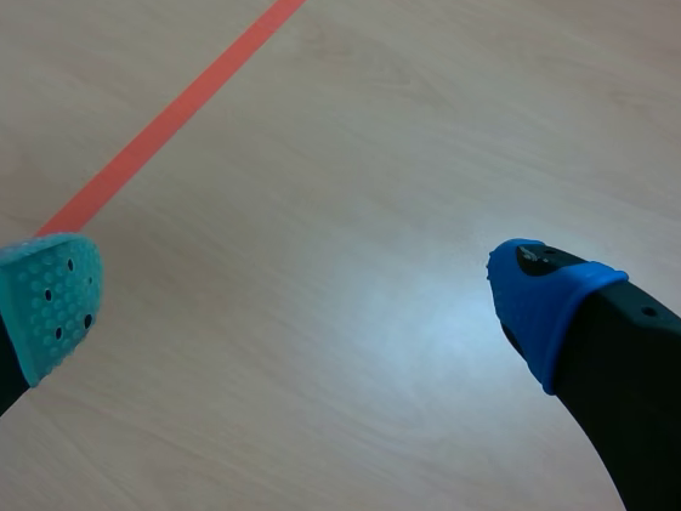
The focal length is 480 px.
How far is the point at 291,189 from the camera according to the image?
0.34m

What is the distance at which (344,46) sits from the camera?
1.343 ft

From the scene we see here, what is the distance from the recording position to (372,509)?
0.871ft

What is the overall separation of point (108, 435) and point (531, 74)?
0.44 m

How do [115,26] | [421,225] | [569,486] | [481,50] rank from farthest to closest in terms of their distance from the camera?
[481,50]
[115,26]
[421,225]
[569,486]

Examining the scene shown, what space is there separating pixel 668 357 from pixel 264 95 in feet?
1.17

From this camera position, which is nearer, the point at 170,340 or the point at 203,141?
the point at 170,340

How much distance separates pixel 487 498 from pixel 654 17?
513 millimetres

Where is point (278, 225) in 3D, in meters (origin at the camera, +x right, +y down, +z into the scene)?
(-0.043, -0.021, 0.328)

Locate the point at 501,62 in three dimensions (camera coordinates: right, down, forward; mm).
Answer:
(149, -178, 430)

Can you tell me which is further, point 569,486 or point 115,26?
point 115,26

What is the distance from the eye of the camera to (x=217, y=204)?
0.33 meters

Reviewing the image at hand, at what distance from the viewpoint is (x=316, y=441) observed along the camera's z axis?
0.902ft

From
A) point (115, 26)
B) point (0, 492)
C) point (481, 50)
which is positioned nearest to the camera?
point (0, 492)

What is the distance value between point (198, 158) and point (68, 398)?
6.91 inches

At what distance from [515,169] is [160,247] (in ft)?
0.90

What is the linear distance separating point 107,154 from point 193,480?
22.3 cm

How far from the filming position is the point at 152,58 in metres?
0.37

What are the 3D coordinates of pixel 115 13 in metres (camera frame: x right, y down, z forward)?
(-0.187, -0.202, 0.387)

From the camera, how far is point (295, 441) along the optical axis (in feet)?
0.90

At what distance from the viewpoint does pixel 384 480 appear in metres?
0.27

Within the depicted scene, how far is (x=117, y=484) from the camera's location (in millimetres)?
251

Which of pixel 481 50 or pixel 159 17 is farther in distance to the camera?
pixel 481 50
